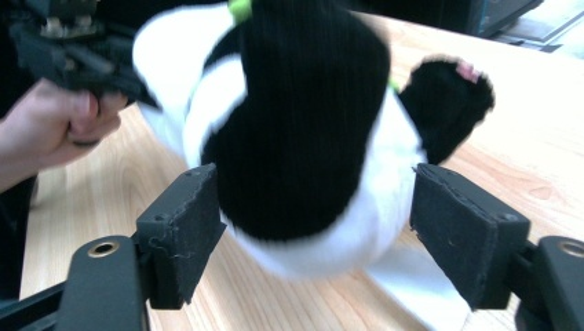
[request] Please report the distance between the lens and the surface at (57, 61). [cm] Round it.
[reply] 20cm
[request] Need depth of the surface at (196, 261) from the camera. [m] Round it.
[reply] 0.08m
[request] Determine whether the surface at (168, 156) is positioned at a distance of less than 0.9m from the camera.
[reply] yes
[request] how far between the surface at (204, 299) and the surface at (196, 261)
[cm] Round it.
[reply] 18cm
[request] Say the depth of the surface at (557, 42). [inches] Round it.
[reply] 54in
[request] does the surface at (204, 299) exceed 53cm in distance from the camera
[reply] no
